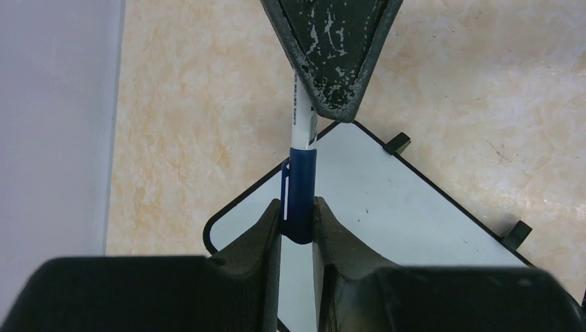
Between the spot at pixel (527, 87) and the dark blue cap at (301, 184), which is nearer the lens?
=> the dark blue cap at (301, 184)
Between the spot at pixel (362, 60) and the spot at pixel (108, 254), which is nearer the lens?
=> the spot at pixel (362, 60)
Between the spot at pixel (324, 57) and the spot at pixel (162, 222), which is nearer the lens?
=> the spot at pixel (324, 57)
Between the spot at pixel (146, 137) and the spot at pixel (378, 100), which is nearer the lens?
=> the spot at pixel (378, 100)
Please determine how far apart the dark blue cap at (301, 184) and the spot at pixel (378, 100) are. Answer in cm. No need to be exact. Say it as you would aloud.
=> twenty-seven centimetres
